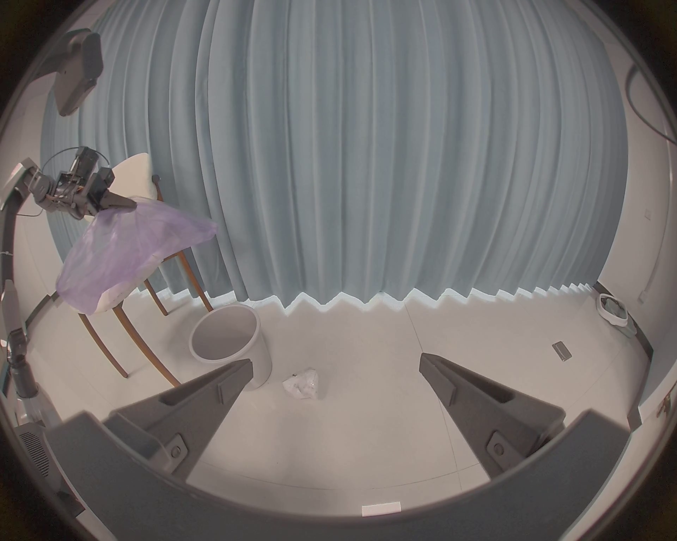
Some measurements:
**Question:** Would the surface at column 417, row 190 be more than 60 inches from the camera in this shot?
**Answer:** No

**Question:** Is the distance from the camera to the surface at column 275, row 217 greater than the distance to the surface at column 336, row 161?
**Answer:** Yes

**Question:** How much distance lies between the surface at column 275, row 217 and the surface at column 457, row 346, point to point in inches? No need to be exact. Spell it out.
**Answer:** Thirty-five inches

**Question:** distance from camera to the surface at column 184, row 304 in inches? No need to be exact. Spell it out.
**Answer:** Thirty-four inches

